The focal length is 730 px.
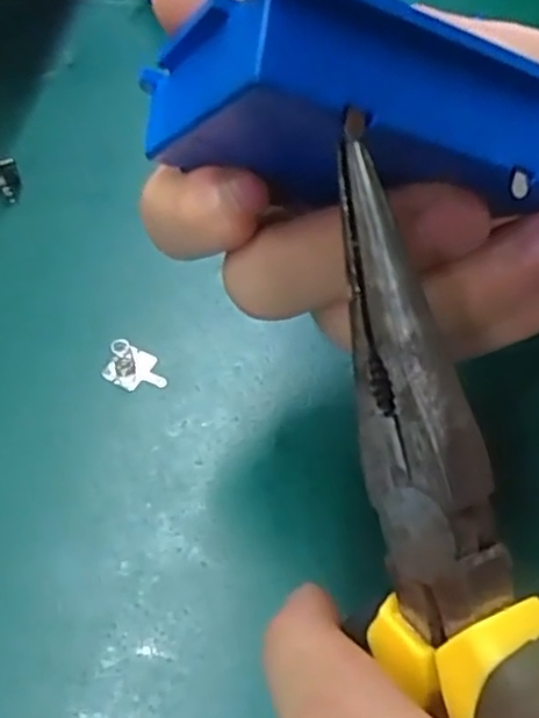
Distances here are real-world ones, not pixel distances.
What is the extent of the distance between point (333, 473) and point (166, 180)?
98 mm

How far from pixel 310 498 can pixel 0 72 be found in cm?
24.3

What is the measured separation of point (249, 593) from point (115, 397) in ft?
0.240

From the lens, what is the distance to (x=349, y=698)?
0.332ft

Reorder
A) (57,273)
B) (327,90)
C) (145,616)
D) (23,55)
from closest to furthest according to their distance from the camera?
(327,90), (145,616), (57,273), (23,55)

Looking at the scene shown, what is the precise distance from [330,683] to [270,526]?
0.311ft

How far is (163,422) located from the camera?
0.218 m

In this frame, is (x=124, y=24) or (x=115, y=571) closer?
(x=115, y=571)

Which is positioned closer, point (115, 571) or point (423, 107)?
point (423, 107)

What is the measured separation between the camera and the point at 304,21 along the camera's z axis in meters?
0.101

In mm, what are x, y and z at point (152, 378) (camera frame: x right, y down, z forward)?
(-36, 6, 227)

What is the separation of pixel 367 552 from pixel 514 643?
3.64 inches

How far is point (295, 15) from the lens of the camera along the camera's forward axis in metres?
0.101

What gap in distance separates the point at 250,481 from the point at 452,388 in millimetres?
113

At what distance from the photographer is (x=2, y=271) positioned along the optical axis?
259 millimetres

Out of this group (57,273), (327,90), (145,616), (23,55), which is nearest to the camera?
(327,90)

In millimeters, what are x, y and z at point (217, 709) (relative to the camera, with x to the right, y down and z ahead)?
(-12, 84, 171)

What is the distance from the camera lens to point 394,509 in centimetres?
11.2

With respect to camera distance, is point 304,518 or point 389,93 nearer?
point 389,93

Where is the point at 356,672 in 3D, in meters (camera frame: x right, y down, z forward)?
(0.013, 0.047, 0.106)

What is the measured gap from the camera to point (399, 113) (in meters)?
0.108

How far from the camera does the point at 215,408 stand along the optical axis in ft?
0.730

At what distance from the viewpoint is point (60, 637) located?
18.0 centimetres
